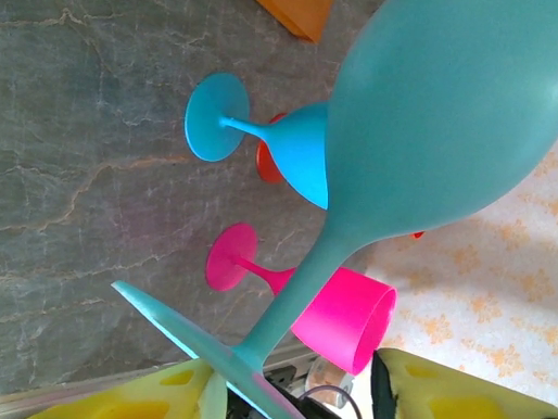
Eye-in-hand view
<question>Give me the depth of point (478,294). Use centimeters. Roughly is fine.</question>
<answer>77 cm</answer>
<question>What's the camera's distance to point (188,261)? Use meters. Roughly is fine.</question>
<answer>0.40 m</answer>
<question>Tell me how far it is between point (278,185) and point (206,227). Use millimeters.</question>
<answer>110 mm</answer>
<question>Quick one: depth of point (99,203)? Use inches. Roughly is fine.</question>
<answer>12 in</answer>
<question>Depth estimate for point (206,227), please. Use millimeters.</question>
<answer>400 mm</answer>
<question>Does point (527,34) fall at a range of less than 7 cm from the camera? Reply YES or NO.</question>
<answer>NO</answer>
